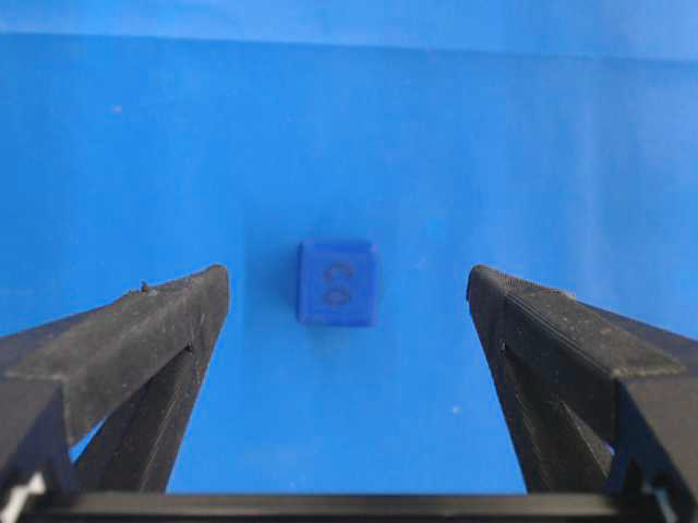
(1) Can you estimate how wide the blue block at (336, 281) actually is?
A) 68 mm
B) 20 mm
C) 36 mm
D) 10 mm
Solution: C
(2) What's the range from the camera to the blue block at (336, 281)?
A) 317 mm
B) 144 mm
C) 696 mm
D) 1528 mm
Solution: A
